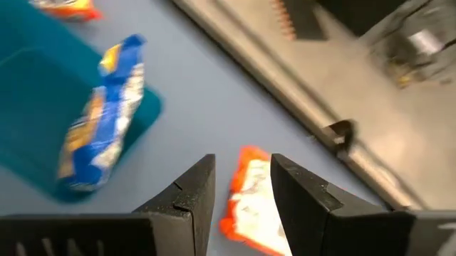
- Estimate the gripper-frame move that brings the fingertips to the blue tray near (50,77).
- Head 21.2 cm left, 1.6 cm up and 16.8 cm forward.
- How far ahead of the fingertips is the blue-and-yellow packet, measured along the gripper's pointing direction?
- About 3.6 cm.
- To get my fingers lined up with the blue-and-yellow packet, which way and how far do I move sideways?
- 9.3 cm left, roughly.
